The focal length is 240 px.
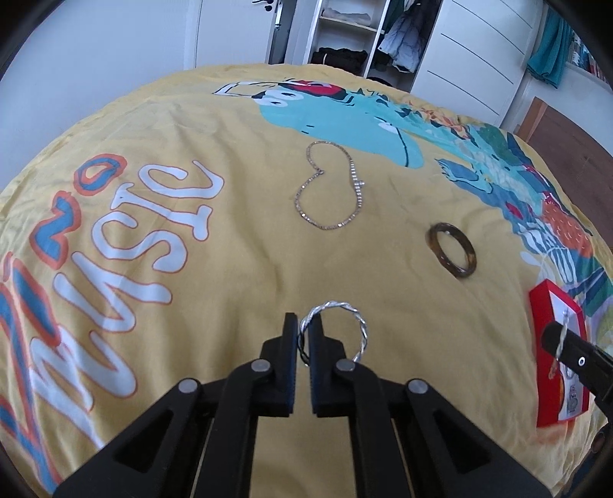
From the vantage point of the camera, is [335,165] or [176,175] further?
[335,165]

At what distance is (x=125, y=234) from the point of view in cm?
15.9

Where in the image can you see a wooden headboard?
(566, 130)

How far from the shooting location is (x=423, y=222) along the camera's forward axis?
0.249 m

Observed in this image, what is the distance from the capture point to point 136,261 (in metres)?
0.149

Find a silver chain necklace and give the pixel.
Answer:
(329, 191)

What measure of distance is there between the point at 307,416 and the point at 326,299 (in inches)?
3.33

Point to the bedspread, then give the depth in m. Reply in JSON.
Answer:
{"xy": [229, 268], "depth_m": 0.168}

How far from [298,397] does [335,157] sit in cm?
27.6

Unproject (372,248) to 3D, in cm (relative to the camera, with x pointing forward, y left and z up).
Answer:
(21.0, -6.4, 0.9)

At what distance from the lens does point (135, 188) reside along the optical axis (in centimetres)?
19.4

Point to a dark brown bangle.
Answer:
(452, 251)

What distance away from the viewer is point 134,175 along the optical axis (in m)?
0.206

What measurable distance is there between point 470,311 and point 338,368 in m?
0.191

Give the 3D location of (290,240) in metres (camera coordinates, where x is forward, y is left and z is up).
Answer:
(0.199, 0.010, 0.015)

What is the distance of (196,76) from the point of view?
21.15 inches

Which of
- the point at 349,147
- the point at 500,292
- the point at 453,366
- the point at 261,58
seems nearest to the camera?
the point at 453,366

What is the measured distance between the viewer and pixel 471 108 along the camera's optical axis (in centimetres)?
100.4

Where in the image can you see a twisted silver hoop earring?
(363, 326)

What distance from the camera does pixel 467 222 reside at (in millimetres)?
275

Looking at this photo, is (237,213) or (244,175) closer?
(237,213)

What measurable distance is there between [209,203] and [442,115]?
1.039 meters
